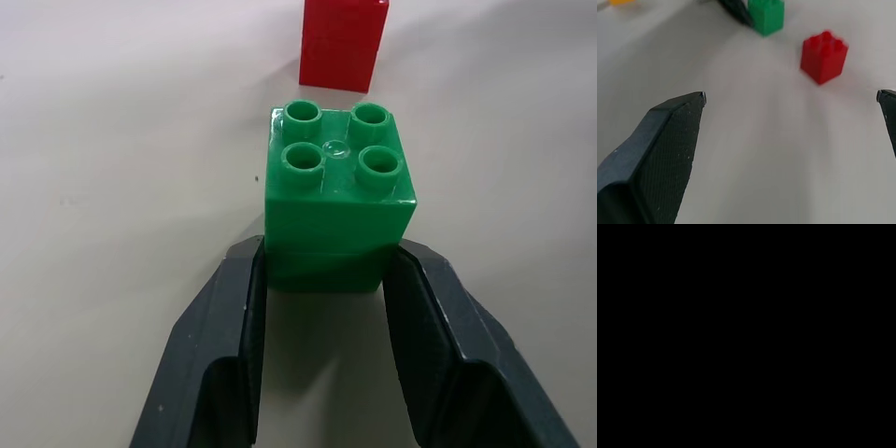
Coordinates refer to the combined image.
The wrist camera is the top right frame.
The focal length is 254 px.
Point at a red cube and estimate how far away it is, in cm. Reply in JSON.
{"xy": [823, 57], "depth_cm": 23.1}
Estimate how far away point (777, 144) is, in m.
0.204
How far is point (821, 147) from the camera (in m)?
0.202
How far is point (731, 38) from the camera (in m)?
0.305
